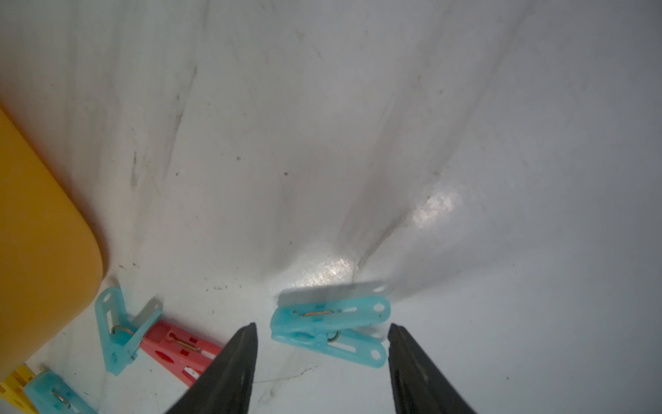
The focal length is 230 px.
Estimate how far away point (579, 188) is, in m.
0.08
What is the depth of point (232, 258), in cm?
11.1
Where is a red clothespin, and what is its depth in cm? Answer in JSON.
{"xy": [180, 351], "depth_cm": 12.6}
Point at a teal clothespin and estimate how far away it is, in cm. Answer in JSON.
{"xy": [120, 337], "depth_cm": 13.1}
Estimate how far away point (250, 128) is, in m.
0.09
